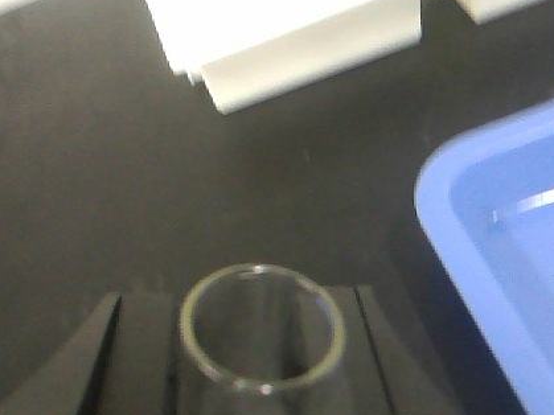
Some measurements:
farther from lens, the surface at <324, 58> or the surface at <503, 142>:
The surface at <324, 58>
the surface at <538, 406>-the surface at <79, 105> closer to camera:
The surface at <538, 406>
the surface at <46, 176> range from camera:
16.2 inches
